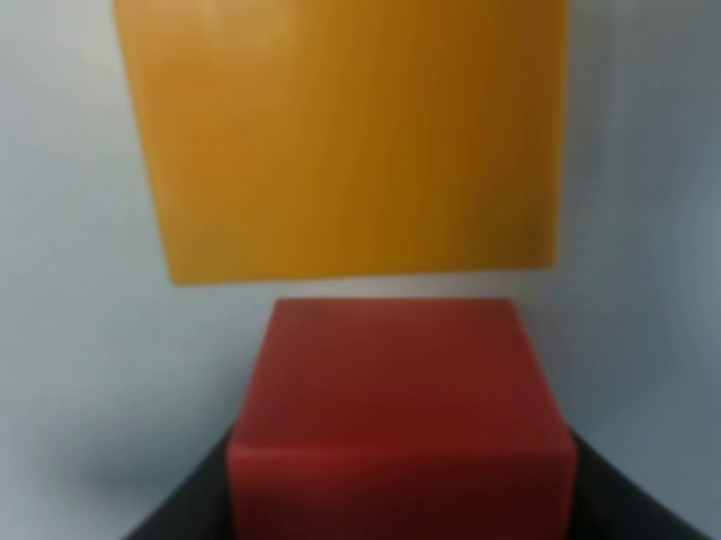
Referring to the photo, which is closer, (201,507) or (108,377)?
(201,507)

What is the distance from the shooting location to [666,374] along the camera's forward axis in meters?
0.138

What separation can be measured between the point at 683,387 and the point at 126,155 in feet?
0.381

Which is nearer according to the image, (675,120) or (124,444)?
(675,120)

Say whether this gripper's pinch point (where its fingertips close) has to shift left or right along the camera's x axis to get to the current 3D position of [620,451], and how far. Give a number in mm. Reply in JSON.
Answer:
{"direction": "right", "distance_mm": 37}

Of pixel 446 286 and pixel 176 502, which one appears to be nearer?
pixel 176 502

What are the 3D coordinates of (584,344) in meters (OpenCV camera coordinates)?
(0.043, 0.015, 0.136)

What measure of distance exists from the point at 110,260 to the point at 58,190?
0.015 m

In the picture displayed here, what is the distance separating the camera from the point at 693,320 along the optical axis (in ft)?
0.438

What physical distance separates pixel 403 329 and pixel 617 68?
5.7 centimetres

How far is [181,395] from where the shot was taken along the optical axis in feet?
0.459

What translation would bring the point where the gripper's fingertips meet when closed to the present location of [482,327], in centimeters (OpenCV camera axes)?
(1.9, -2.0, 0.4)

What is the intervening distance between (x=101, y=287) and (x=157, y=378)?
2.2 cm

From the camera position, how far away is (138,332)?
13.4cm

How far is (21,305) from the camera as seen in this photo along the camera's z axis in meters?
0.132

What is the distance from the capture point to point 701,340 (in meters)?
0.135

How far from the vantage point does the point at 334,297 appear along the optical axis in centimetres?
13.3

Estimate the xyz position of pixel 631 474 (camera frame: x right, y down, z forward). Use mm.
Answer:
(40, 30, 103)

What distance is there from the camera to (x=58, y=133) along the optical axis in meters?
0.120

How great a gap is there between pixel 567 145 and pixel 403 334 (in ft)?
0.143

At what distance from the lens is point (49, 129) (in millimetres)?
119

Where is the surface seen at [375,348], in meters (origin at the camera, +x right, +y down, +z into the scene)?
(0.002, 0.013, 0.119)

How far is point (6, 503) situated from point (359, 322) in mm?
91

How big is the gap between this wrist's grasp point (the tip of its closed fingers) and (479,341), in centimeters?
2.5
